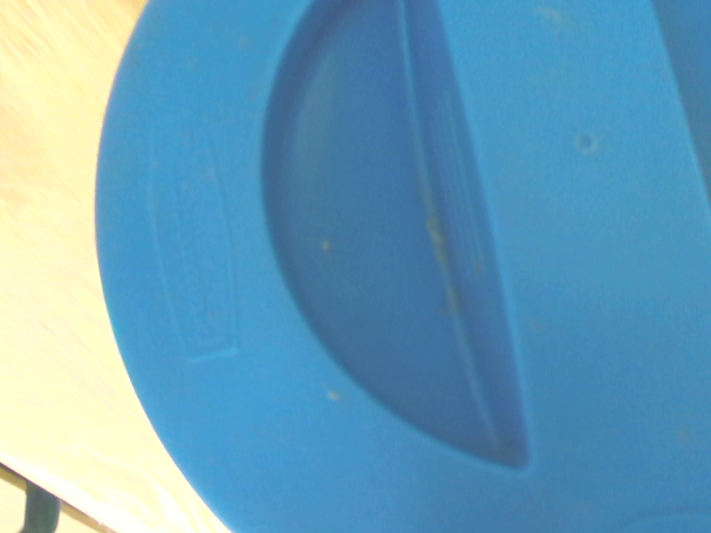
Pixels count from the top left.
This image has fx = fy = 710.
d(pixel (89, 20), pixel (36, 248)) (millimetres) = 113
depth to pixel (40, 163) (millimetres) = 309
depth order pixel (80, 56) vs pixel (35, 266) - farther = pixel (35, 266)
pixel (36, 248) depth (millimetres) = 335
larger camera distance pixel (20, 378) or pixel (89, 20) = pixel (20, 378)
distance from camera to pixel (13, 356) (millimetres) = 372
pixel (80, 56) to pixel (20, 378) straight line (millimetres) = 185
